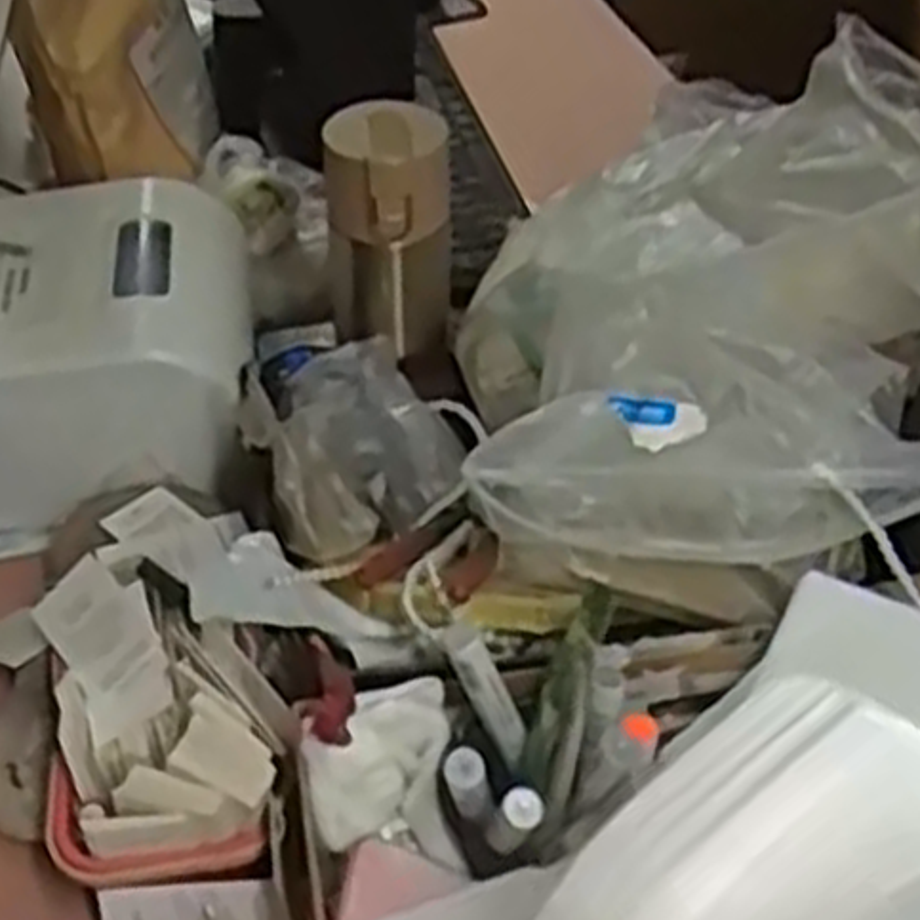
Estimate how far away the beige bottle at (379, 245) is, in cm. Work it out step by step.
Opposite edges: (387, 99), (398, 360)
Actual size ~ 13.6 cm
Size in the image = sqrt((398 - 387)**2 + (360 - 99)**2) = 261 px
Focal length ~ 1480 px
Distance = focal length * actual size / size in the image = 1480 * 13.6 / 261 = 77.1 cm
